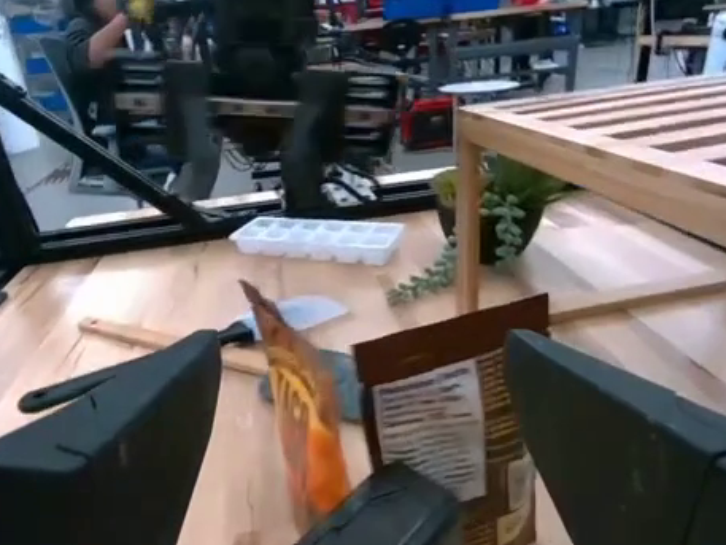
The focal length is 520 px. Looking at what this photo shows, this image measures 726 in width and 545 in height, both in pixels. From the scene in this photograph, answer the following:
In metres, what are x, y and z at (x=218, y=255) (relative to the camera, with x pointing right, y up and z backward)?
(-0.168, 0.020, -0.593)

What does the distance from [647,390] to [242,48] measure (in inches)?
11.39

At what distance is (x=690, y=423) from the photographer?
0.07 meters

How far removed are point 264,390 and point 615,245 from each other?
388mm

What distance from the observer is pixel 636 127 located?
24.7 centimetres

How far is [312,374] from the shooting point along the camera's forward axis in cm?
19.7

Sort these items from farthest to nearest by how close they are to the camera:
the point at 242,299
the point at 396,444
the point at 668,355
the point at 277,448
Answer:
the point at 242,299
the point at 668,355
the point at 277,448
the point at 396,444

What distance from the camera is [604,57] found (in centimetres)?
440.4

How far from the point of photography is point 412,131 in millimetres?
3882

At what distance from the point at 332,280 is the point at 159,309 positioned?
16.9 cm

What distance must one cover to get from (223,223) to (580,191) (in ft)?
1.51

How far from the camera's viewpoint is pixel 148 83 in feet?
0.99

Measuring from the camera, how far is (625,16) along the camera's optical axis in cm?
431.9

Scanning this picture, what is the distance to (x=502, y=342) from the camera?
0.656ft

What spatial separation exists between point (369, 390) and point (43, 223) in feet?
2.23

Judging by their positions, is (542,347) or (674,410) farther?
(542,347)

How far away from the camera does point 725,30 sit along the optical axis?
1815 mm

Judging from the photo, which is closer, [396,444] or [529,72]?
[396,444]

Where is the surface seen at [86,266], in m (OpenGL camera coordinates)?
(-0.329, 0.007, -0.591)

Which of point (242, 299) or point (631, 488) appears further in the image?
point (242, 299)

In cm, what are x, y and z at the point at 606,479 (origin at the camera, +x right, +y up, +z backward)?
(3.6, -3.0, -7.9)

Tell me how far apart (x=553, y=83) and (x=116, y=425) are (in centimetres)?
483.9

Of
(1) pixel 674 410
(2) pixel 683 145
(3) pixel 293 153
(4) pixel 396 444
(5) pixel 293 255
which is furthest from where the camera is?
(5) pixel 293 255
